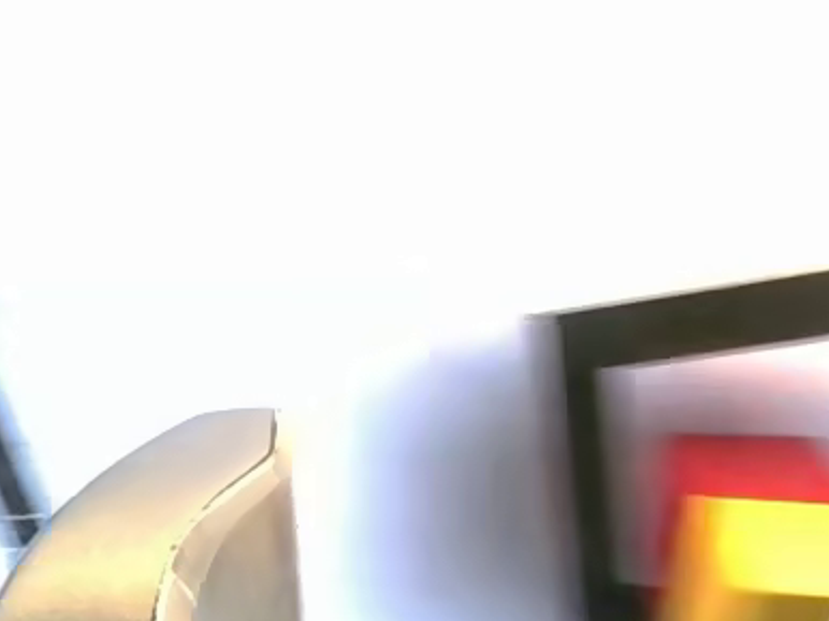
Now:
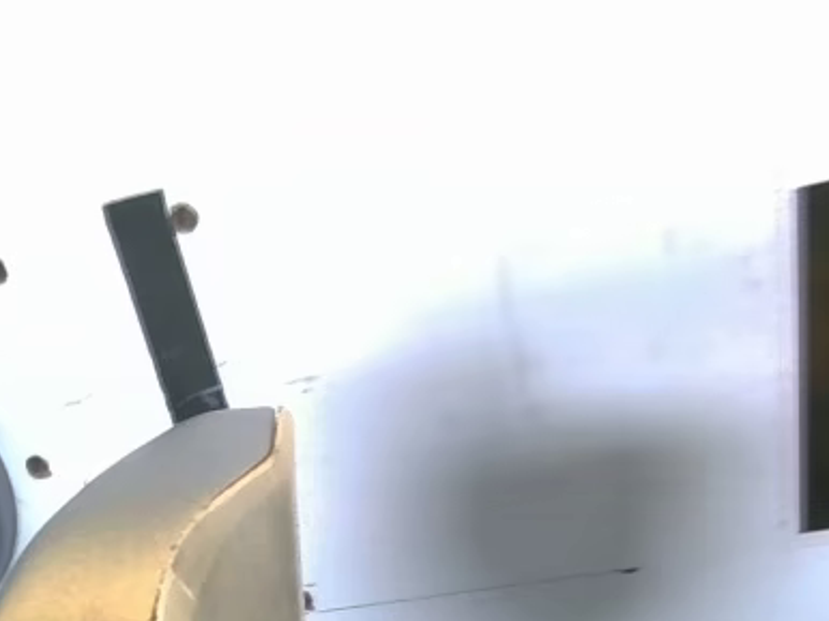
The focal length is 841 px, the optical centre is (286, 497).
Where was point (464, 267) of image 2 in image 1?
[229, 371]
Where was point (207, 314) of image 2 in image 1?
[5, 400]
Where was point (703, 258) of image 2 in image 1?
[452, 375]
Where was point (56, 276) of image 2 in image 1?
out of view
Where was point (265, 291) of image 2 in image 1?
[53, 382]
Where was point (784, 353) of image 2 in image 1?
[539, 468]
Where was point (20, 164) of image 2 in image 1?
out of view
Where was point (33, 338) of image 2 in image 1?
out of view
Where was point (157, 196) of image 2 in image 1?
out of view
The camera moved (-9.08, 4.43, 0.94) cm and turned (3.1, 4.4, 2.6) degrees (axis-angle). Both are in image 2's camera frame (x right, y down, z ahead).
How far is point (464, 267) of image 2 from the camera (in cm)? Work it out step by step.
Same point in image 1: (229, 371)
Lens distortion: small
With the camera's turn undone = (229, 371) rotated by (-3.1, -4.4, -2.6) degrees = (160, 421)
Parallax in x = 160 − 464 = -304 px
Pixels from centre = 160 − 286 = -126 px
Depth = (focal length × move right − pixels from centre × move ahead) / parallax = (841 × (-9.08) − (-126) × 0.94) / (-304) = (-7636.28 − (-118.44)) / (-304) = -7517.84 / (-304) = 24.7 cm
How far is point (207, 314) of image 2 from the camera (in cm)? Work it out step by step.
Same point in image 1: (5, 400)
Lens distortion: small
With the camera's turn undone = (5, 400) rotated by (-3.1, -4.4, -2.6) degrees = (-71, 458)
Parallax in x = -71 − 207 = -278 px
Pixels from centre = -71 − 286 = -357 px
Depth = (focal length × move right − pixels from centre × move ahead) / parallax = (841 × (-9.08) − (-357) × 0.94) / (-278) = (-7636.28 − (-335.58)) / (-278) = -7300.7 / (-278) = 26.3 cm
